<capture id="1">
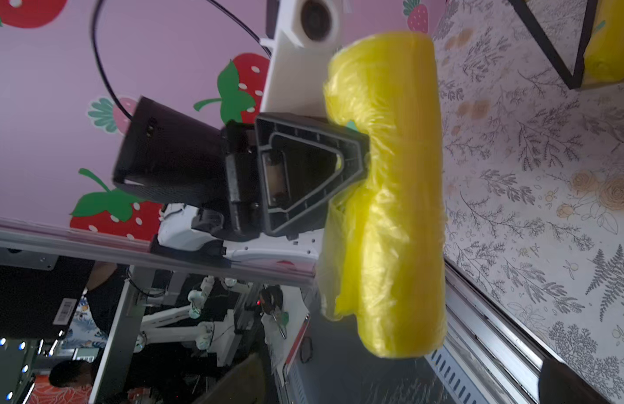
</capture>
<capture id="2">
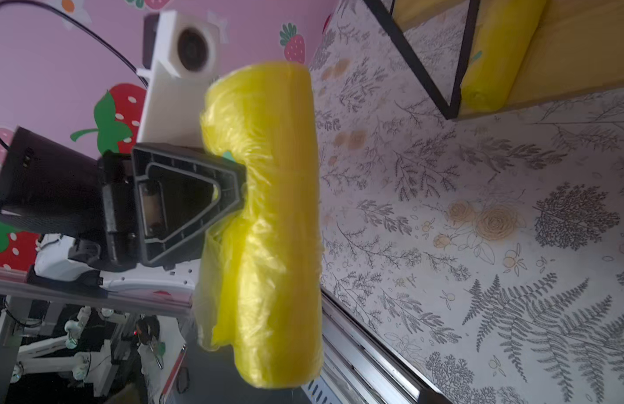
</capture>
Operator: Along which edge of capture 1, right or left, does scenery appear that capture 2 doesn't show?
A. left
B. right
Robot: A. left
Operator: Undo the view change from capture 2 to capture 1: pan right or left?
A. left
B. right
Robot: B. right
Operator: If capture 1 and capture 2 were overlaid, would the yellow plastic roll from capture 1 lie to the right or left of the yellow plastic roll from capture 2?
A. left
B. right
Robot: B. right
